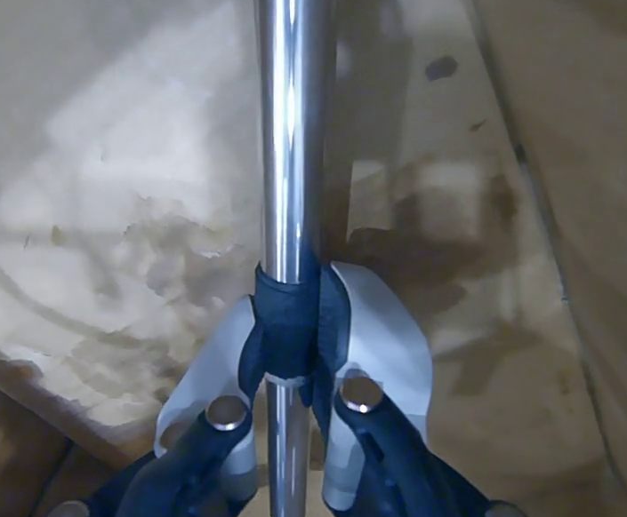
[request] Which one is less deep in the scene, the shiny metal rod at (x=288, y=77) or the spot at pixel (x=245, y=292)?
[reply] the shiny metal rod at (x=288, y=77)
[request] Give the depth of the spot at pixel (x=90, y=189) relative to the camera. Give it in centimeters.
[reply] about 12.6cm
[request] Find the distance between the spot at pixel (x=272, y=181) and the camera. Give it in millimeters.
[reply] about 99mm
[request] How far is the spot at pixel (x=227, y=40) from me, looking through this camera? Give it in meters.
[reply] about 0.112m
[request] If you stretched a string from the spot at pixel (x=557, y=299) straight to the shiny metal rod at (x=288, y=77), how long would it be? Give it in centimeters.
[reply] about 11.8cm
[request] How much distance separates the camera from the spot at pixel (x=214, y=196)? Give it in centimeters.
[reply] about 13.0cm
